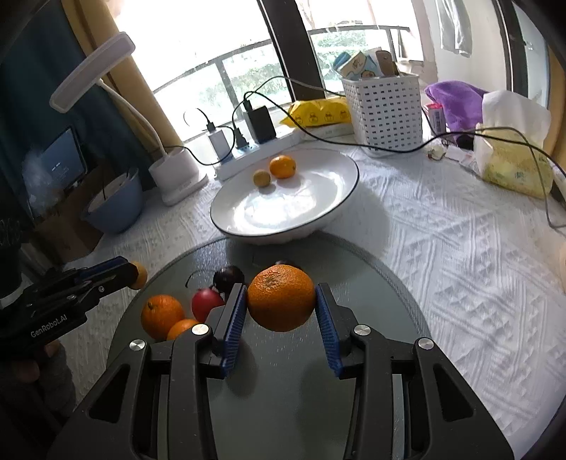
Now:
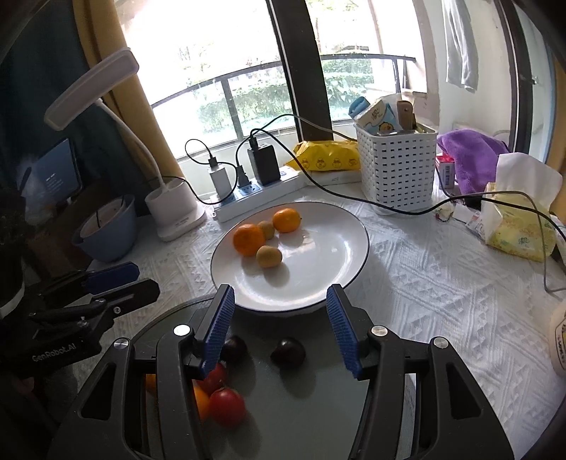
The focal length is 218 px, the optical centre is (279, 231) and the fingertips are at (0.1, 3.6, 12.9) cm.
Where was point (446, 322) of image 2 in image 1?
[446, 245]
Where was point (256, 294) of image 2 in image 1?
[254, 229]
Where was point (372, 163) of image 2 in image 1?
[358, 108]
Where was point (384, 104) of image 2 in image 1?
[364, 55]
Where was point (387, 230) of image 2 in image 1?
[380, 168]
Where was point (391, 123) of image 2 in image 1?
[373, 70]
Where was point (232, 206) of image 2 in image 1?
[231, 164]
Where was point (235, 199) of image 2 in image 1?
[234, 158]
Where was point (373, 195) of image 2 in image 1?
[363, 139]
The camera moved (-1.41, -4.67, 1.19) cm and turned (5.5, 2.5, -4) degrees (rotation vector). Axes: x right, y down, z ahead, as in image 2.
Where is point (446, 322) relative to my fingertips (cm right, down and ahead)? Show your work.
In image 1: (446, 245)
Lens distortion: too large to triangulate
Depth ≈ 14.4 cm
Right of the camera ≈ 15.4 cm
Down from the camera ≈ 8.4 cm
From the fingertips = (right, down, depth) - fingertips = (15.4, 8.4, 14.4) - (0.1, 3.6, 12.9) = (15.3, 4.8, 1.5) cm
Is that point where the fingertips would close? no
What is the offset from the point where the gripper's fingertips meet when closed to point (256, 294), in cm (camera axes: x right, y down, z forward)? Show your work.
In image 1: (254, 229)
Lens distortion: small
With the camera's turn undone = (254, 229) rotated by (-5.5, -2.5, 4) degrees = (244, 248)
Shift in y = 248 - 294 = -46 px
Pixels from centre = 248 - 231 = 17 px
Depth = (focal length * move down - pixels from centre * move ahead) / shift = (218 * (-4.67) - 17 * 1.19) / (-46) = (-1018.06 - 20.23) / (-46) = -1038.29 / (-46) = 22.6 cm
Right of the camera ≈ -2.5 cm
Down from the camera ≈ 6.8 cm
From the fingertips = (right, down, depth) - fingertips = (-2.5, 6.8, 22.6) - (0.1, 3.6, 12.9) = (-2.6, 3.2, 9.7) cm
Is that point where the fingertips would close? no
